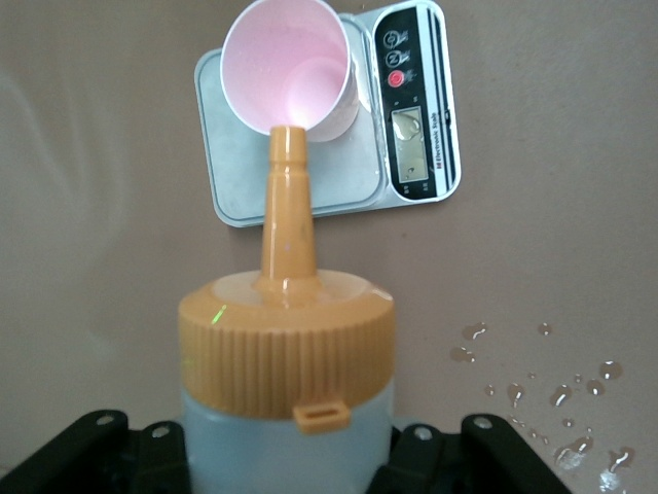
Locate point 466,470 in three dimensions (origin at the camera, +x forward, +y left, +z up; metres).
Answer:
(0.096, -0.033, -0.054)

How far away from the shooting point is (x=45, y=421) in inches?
18.22

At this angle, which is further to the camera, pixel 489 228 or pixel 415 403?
pixel 415 403

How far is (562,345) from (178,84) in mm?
400

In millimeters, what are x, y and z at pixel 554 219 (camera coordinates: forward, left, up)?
(299, -169, 22)

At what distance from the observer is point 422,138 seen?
0.30 meters

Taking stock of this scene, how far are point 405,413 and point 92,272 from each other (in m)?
0.35

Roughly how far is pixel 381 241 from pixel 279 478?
263 mm

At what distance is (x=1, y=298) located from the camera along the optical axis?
1.503ft

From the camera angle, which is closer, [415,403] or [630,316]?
[630,316]

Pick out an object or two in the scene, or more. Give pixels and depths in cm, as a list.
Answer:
- sauce bottle (287,350): 8.0 cm
- pink cup (291,68): 27.8 cm
- small steel scale (411,134): 30.0 cm

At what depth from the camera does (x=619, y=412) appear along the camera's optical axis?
302 millimetres

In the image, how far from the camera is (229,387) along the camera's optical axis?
3.18 inches

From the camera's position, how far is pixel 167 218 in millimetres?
389

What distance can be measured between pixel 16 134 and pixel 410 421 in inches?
19.57

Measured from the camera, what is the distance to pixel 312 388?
3.35 inches

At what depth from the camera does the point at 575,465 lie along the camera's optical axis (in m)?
0.32

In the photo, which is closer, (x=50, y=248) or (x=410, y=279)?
(x=410, y=279)
